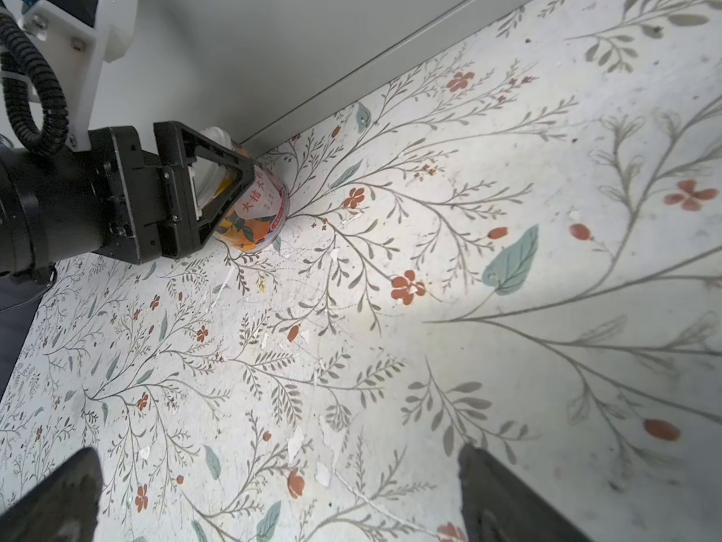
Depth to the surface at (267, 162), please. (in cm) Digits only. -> 32.6
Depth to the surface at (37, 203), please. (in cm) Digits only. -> 14.0
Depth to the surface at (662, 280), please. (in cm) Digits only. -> 15.6
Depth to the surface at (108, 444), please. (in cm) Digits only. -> 30.2
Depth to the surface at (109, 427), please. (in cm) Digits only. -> 31.2
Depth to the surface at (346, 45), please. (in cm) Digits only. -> 24.6
